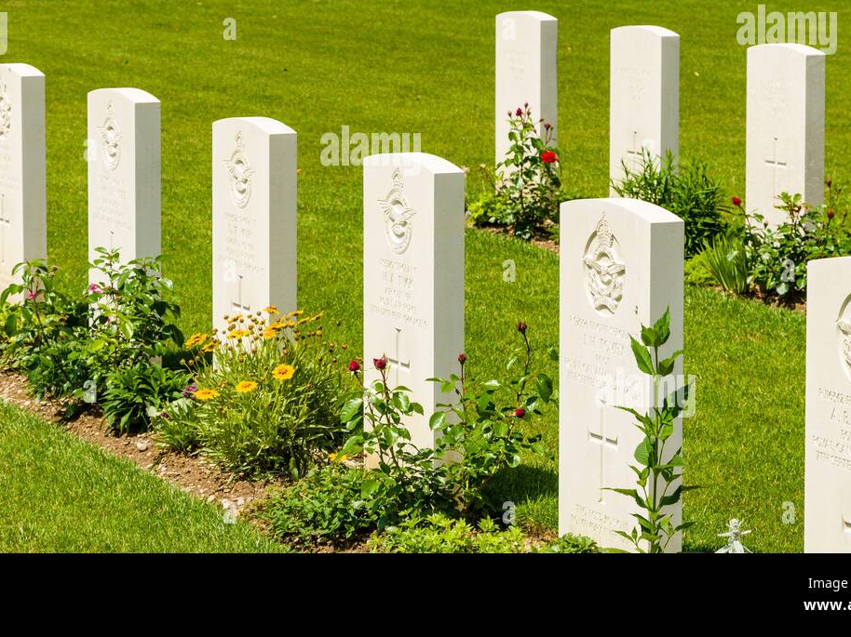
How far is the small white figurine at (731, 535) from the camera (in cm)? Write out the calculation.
Edges: (714, 552), (752, 552)
Real span ≈ 11.8 cm
Span in the image = 752 - 714 = 38 px
Focal length ≈ 1700 px
Distance = focal length × real span / span in the image = 1700 × 11.8 / 38 = 527.9 cm
